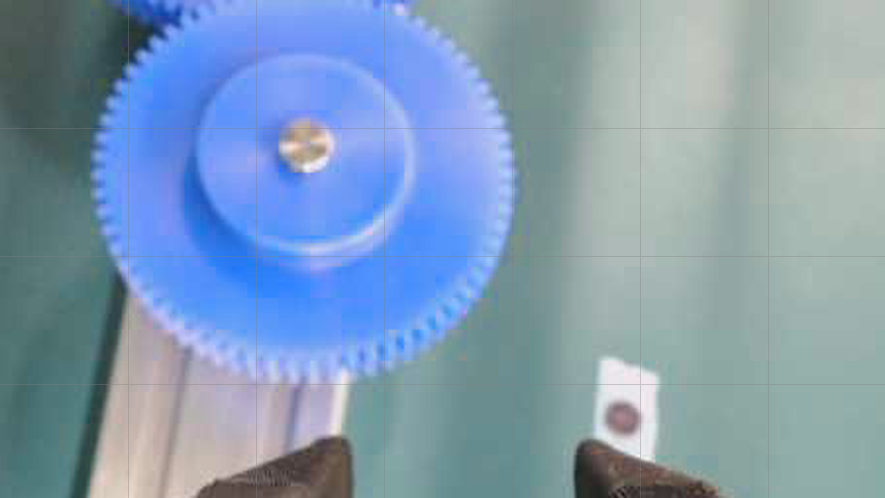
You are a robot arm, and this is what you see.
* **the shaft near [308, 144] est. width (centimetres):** 1.2
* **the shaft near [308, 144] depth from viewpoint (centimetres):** 27.3
